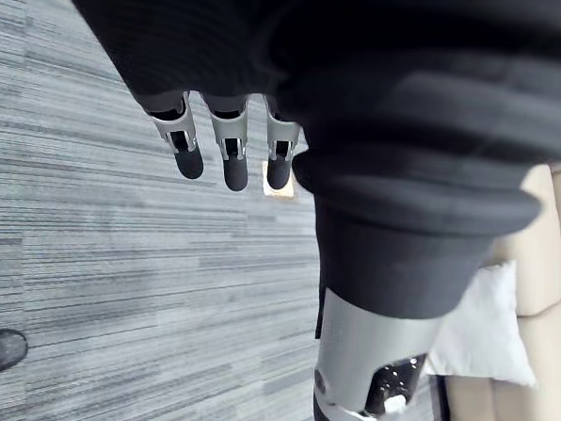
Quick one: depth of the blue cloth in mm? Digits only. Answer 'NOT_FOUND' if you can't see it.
NOT_FOUND
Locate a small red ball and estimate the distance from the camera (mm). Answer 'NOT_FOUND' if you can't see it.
NOT_FOUND
